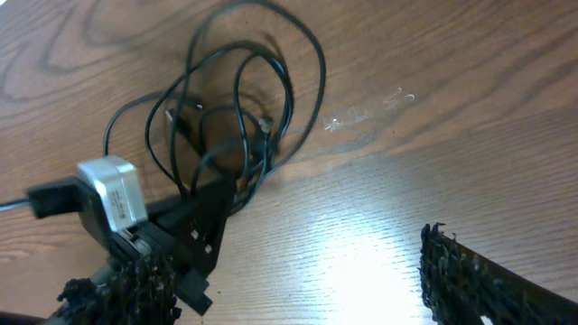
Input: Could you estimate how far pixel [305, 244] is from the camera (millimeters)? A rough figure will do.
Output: Approximately 310 mm.
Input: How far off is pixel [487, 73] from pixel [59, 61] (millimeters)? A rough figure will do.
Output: Approximately 491 mm.
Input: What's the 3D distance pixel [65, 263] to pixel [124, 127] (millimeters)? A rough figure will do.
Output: Approximately 269 mm.
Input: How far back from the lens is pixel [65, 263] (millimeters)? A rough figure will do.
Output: Approximately 462 mm.
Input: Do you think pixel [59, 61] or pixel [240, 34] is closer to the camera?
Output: Pixel [240, 34].
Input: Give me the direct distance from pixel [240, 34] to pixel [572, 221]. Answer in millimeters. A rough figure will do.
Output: Approximately 326 mm.
